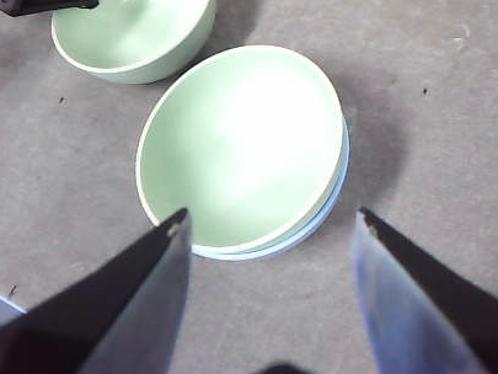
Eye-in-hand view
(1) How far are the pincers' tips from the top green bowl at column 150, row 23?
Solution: approx 0.382 meters
